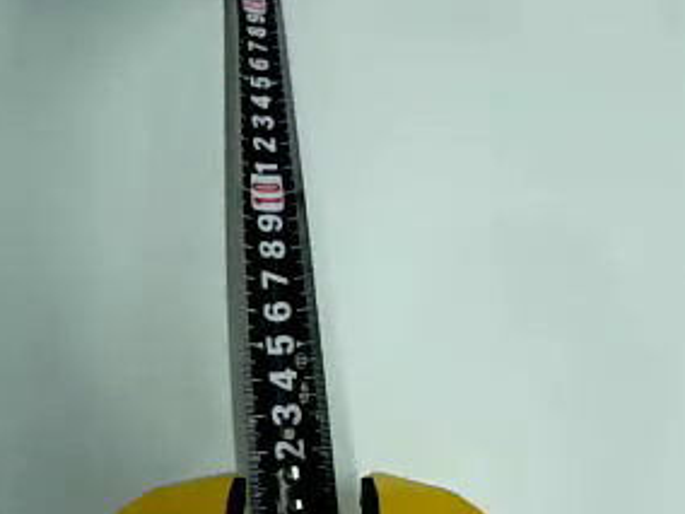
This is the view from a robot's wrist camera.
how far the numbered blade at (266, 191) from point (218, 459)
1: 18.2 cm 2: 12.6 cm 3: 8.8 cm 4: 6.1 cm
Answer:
3: 8.8 cm
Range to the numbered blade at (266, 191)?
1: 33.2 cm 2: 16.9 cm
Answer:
2: 16.9 cm
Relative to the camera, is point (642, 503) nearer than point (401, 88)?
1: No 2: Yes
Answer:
2: Yes
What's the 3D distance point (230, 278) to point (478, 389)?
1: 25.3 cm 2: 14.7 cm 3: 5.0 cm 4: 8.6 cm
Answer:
4: 8.6 cm
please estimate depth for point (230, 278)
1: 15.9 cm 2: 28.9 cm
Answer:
1: 15.9 cm
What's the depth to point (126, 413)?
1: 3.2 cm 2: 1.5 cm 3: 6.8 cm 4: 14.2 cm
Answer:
4: 14.2 cm
